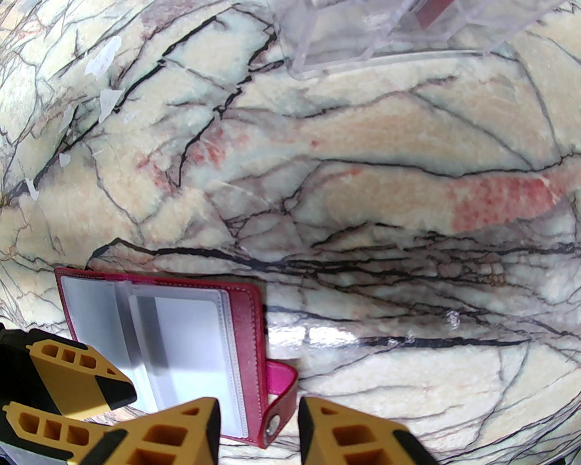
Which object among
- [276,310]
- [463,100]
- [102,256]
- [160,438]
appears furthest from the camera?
[102,256]

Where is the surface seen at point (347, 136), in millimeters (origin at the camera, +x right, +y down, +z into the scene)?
(34, -40, 116)

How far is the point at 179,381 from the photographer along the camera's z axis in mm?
151

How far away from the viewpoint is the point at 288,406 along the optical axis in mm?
123

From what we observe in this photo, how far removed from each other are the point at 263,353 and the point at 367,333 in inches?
1.96

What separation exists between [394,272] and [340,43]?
0.101m

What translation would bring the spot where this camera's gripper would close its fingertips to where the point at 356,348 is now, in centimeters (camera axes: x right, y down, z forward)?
(4.1, 0.3, 3.7)

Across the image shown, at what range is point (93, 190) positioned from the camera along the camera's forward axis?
165mm

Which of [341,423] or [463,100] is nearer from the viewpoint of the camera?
[341,423]

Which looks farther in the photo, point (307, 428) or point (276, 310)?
point (276, 310)

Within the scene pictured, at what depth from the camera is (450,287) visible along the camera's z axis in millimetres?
110

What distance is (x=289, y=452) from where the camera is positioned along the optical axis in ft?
0.487

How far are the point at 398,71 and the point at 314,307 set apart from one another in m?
0.109

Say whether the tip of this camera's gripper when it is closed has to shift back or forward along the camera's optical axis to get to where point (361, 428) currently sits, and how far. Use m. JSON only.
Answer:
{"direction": "back", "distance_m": 0.025}

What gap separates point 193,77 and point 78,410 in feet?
0.634

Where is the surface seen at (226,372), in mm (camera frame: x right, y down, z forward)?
(-18, 68, 140)

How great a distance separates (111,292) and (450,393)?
19.3cm

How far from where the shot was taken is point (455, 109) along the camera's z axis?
0.098 metres

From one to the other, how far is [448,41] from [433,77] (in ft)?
0.076

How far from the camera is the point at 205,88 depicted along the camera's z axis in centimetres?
13.2

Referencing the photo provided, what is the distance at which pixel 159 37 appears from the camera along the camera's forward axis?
0.447 feet

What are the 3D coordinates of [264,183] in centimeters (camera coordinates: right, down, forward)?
(0.1, -2.2, 13.0)

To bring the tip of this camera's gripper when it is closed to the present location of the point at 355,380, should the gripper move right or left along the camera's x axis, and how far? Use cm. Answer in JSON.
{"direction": "right", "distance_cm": 4.2}

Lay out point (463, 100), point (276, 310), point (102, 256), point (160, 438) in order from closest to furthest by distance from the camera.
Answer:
point (160, 438), point (463, 100), point (276, 310), point (102, 256)

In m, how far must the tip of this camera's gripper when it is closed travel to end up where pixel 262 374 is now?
0.051

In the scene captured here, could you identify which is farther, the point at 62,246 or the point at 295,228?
the point at 62,246

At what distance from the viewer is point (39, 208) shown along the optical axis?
7.51 inches
